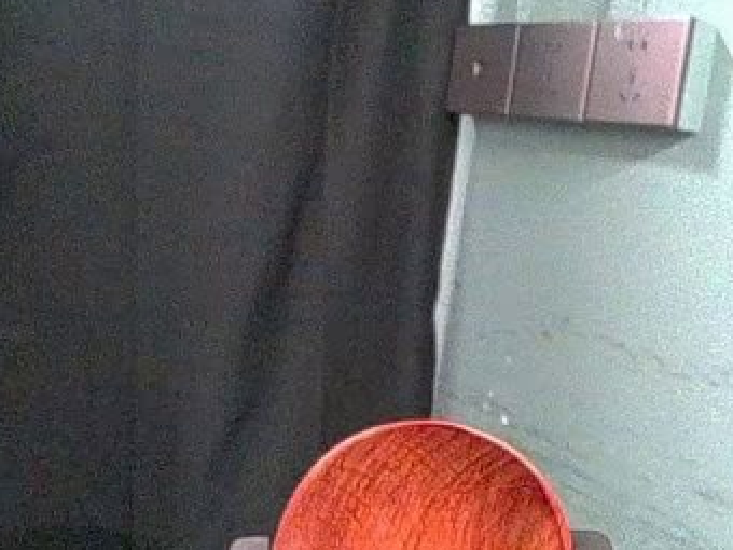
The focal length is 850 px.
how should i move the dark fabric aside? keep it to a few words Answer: gently pull it sideways
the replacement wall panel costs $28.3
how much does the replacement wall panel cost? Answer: the replacement wall panel costs $28.3.
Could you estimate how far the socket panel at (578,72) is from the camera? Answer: 73.2 centimetres
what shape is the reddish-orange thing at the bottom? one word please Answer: round
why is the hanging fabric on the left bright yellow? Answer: it's not yellow, the hanging fabric is black or dark grey.
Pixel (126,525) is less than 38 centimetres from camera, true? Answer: No
